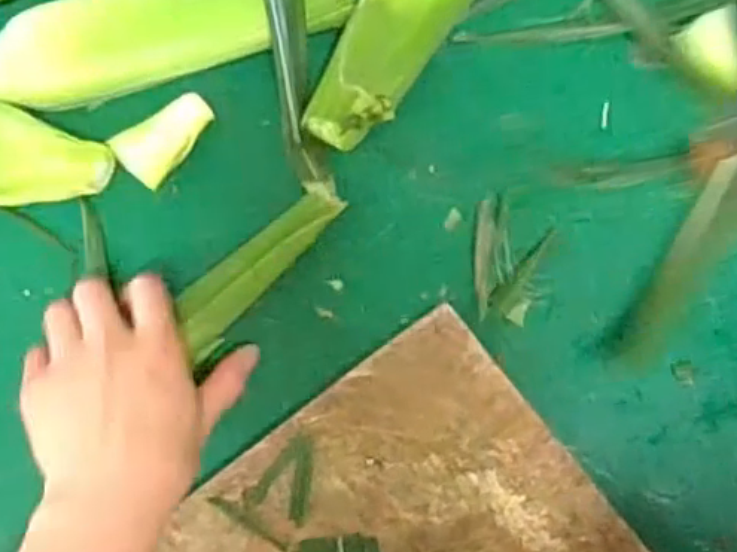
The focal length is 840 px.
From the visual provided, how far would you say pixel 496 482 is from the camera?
17.74 inches

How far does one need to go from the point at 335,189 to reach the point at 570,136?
5.70 inches

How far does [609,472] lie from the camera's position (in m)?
0.46

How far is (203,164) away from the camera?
519 millimetres

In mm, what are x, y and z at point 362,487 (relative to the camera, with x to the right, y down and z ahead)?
(-2, 113, 453)

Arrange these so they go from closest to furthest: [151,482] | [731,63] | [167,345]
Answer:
[151,482] → [167,345] → [731,63]

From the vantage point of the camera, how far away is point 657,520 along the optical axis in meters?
0.46

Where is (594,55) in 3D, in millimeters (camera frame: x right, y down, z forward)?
(139, -134, 505)

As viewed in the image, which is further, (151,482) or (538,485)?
(538,485)

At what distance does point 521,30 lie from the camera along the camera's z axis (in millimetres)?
514

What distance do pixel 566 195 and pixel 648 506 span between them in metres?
0.18

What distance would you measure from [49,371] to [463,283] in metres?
0.23

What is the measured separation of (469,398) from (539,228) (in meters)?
0.11

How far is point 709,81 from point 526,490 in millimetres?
259

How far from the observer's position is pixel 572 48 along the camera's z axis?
0.51 meters

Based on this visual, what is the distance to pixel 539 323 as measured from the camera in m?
0.48

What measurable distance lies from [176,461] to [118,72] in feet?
0.74

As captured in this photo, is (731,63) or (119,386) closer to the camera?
(119,386)

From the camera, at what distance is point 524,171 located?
49.8 cm

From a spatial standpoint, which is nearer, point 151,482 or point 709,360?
point 151,482

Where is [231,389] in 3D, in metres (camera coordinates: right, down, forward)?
(-0.073, 0.061, 0.461)

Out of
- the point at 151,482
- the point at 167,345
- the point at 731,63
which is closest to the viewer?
the point at 151,482

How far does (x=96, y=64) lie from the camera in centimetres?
47.9
